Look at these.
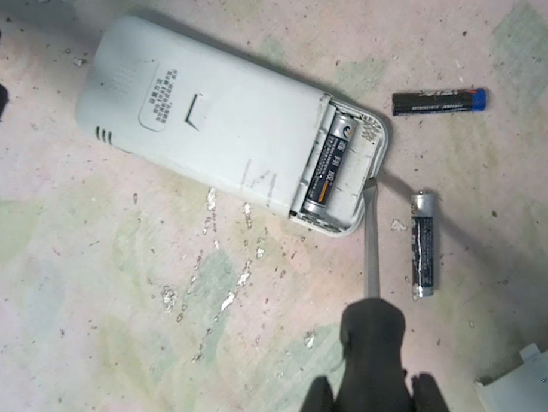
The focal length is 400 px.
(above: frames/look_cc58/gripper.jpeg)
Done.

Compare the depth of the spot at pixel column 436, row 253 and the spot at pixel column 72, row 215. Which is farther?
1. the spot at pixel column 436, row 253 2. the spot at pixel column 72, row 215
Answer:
2. the spot at pixel column 72, row 215
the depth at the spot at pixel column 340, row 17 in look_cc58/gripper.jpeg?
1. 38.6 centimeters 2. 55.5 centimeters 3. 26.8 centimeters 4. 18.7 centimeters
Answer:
4. 18.7 centimeters
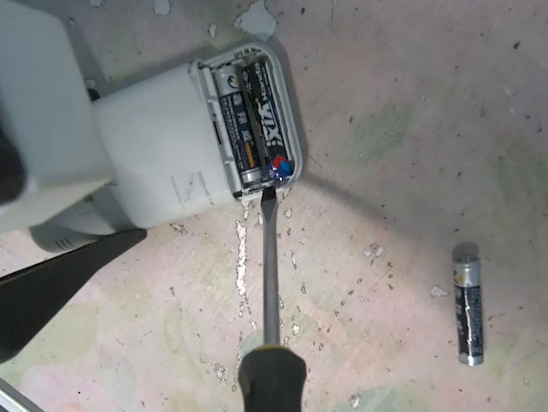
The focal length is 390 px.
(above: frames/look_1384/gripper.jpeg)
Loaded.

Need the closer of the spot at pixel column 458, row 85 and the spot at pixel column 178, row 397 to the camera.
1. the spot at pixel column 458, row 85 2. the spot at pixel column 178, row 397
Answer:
1. the spot at pixel column 458, row 85
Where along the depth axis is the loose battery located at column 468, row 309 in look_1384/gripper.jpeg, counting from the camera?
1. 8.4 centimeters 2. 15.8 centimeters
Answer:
2. 15.8 centimeters
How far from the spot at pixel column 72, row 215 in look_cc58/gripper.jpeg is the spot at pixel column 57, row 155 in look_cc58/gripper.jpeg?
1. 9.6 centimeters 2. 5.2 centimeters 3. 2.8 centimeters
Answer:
3. 2.8 centimeters
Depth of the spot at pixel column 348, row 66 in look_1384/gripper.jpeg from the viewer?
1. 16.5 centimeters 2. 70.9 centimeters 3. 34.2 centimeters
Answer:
1. 16.5 centimeters
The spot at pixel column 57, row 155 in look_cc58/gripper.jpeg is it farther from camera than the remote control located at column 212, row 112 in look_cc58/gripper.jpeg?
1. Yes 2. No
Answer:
1. Yes
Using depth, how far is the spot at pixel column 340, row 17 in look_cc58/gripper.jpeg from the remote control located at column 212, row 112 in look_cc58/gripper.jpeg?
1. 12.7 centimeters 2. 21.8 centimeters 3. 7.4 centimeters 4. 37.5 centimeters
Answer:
3. 7.4 centimeters
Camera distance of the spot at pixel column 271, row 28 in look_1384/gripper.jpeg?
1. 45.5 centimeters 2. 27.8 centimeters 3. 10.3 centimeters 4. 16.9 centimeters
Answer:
4. 16.9 centimeters
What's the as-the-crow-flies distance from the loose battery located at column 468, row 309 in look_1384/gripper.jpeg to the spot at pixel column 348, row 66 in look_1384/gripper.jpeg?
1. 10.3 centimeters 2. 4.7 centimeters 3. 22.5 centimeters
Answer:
1. 10.3 centimeters
